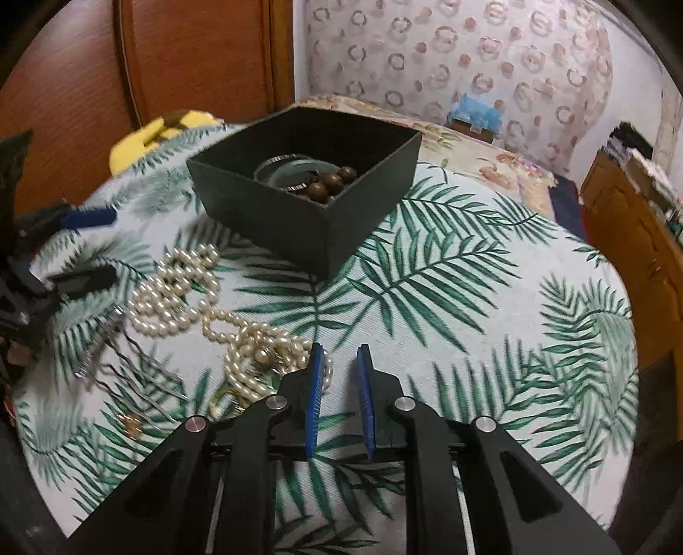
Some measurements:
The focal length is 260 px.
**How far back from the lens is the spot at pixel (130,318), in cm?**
13.9 cm

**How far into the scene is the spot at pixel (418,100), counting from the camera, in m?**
1.520 m

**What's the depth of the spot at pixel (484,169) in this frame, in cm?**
83.5 cm

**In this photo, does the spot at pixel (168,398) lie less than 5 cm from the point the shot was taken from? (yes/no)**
no

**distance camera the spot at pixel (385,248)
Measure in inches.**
6.8 in

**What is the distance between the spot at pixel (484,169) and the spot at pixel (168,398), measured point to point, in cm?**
110.7 cm

